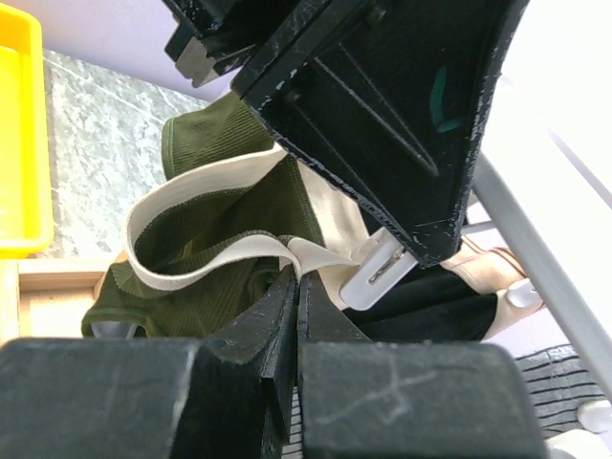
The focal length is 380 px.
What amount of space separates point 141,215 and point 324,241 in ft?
0.25

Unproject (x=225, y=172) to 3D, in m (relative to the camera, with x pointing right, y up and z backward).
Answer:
(-0.037, 0.023, -0.156)

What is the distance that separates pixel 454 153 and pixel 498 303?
14.8 cm

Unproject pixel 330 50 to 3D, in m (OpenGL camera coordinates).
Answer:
(0.004, 0.043, -0.092)

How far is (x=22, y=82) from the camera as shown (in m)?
0.52

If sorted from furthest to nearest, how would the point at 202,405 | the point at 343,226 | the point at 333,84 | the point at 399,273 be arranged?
the point at 343,226
the point at 399,273
the point at 333,84
the point at 202,405

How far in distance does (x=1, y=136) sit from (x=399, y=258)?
1.842 ft

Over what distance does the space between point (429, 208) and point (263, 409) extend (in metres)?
0.08

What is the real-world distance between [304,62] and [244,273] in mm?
105

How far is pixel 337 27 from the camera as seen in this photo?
8.0 centimetres

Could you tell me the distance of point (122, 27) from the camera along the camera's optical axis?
0.62 metres

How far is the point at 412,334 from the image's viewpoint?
229 millimetres

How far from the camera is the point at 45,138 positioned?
17.69 inches

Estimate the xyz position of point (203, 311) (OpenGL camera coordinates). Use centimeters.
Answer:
(-5.3, -4.0, -18.0)

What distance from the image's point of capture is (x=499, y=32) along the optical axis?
80 millimetres

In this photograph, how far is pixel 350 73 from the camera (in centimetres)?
9.5

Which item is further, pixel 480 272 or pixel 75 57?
pixel 75 57

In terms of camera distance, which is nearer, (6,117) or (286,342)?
(286,342)

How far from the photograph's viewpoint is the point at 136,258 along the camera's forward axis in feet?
0.51

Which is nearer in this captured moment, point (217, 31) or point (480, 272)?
point (217, 31)

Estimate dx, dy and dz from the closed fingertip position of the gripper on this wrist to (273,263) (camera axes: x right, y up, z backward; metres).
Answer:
(-0.013, 0.003, -0.016)

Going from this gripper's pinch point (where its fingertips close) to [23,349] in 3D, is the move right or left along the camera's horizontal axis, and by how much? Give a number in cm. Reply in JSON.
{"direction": "left", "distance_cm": 2.1}

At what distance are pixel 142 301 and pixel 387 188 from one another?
0.489 ft

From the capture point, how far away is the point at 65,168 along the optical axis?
0.51m

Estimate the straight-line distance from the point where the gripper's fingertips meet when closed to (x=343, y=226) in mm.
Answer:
32

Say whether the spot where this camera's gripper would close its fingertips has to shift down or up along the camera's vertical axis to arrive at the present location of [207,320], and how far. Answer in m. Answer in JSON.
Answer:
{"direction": "down", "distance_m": 0.026}

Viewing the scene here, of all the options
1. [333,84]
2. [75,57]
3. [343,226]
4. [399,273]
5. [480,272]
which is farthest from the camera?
[75,57]
